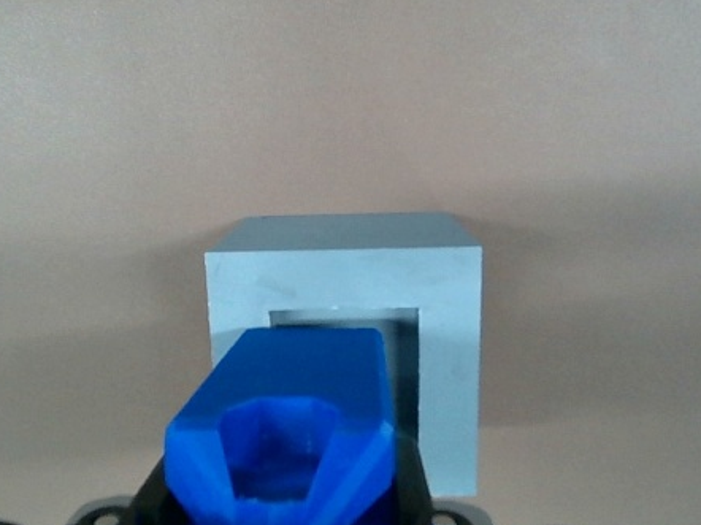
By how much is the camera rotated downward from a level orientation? 78°
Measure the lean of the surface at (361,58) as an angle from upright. 90°
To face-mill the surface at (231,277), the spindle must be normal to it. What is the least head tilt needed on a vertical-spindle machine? 7°
